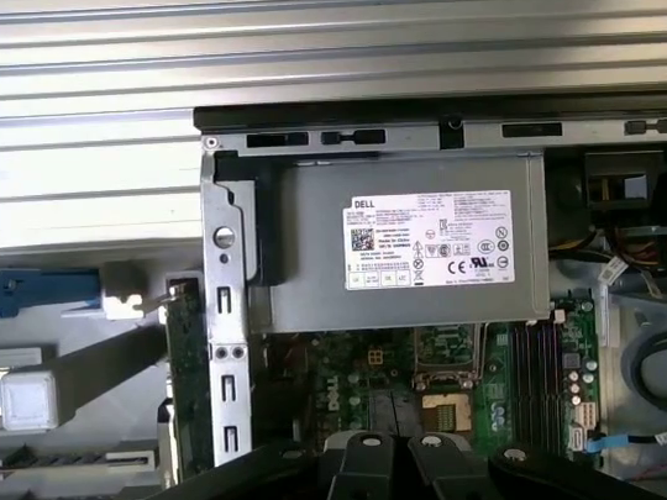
(1) How far do you reckon point x=615, y=173 is from point x=159, y=157? Report lengths in metres. Digits only.
Solution: 0.313
(2) how far away is point x=124, y=451 from the camera in this shot
Report lengths in metres. Digits only.
Solution: 0.361
(3) which one is more distant point x=159, y=157 or point x=444, y=294
Solution: point x=159, y=157
